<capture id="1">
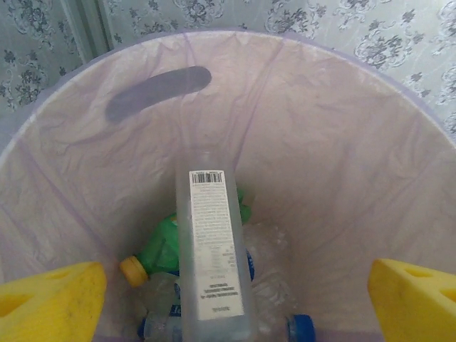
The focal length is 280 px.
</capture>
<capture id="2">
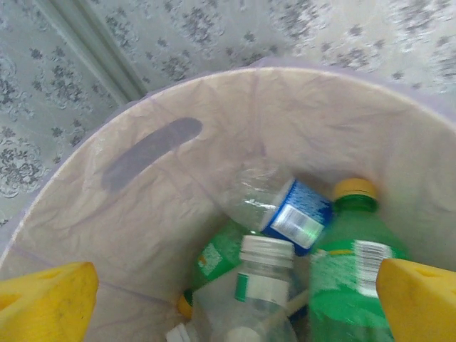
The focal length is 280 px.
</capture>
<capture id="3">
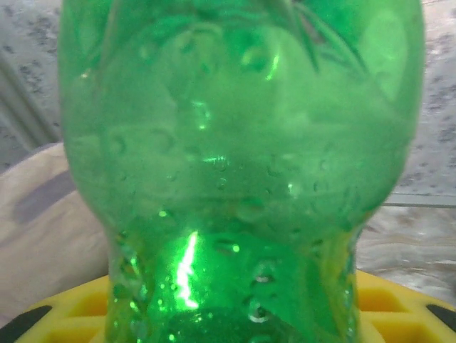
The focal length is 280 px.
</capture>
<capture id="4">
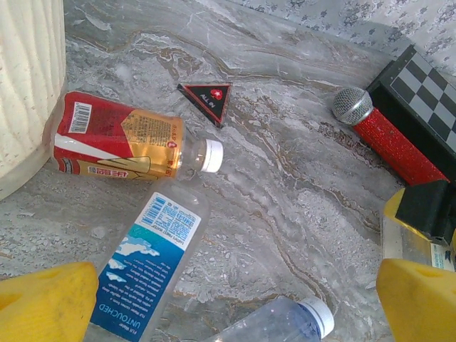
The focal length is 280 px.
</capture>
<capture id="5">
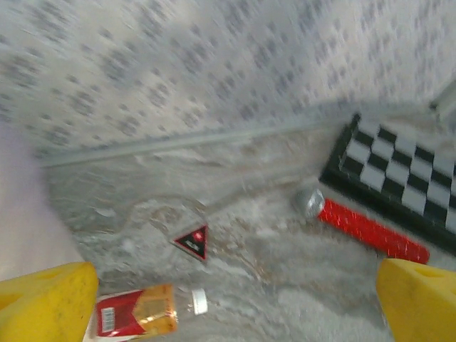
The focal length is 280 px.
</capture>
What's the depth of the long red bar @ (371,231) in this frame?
45.3 centimetres
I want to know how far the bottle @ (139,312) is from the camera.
32.7 centimetres
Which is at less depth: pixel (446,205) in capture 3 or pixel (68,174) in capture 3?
pixel (68,174) in capture 3
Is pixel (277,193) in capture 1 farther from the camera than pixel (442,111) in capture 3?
no
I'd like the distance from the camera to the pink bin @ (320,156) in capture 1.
26.3 centimetres
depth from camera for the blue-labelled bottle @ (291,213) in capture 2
21.4 centimetres
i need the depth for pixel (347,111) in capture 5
65.4 centimetres
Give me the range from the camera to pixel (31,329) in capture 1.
6.2 centimetres
